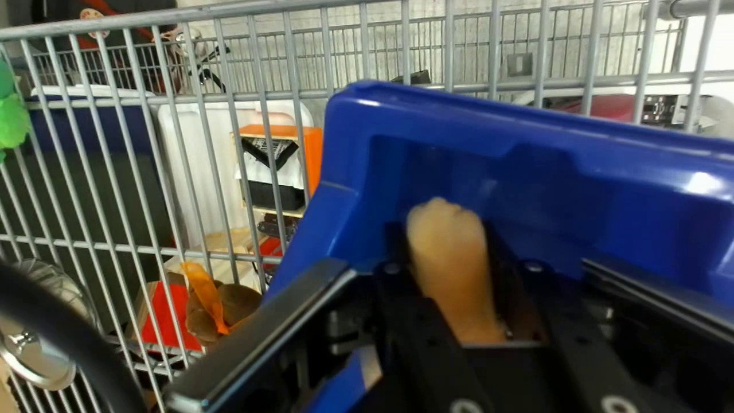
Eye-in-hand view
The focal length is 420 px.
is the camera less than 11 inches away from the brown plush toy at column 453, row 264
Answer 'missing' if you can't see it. Yep.
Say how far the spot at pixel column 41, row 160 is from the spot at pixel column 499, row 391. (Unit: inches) Roughly 13.3 inches.
